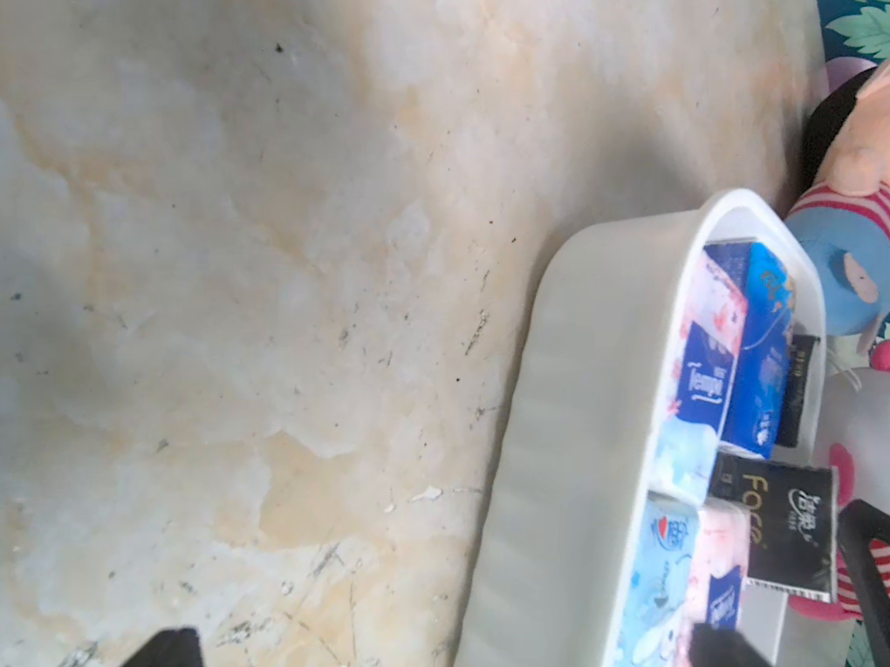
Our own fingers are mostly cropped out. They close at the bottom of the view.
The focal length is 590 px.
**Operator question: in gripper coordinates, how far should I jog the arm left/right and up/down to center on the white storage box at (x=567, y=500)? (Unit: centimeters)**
right 3, then down 4

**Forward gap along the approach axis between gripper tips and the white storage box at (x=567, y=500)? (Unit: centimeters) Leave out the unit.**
8

